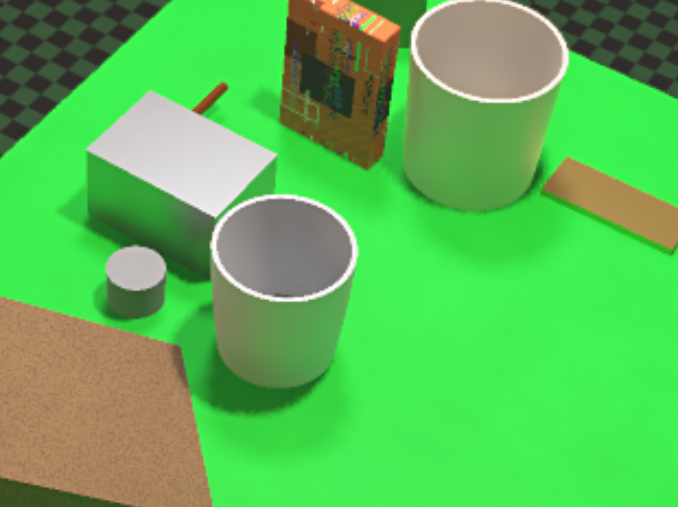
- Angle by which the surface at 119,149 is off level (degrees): 0
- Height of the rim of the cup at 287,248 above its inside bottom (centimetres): 7.3
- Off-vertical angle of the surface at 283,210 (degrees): 2
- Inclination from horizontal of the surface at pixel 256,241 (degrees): 87
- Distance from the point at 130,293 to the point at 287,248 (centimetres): 9.1
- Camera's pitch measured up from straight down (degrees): 43
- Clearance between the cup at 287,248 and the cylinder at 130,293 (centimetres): 3.3
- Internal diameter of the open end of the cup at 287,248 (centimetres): 7.2
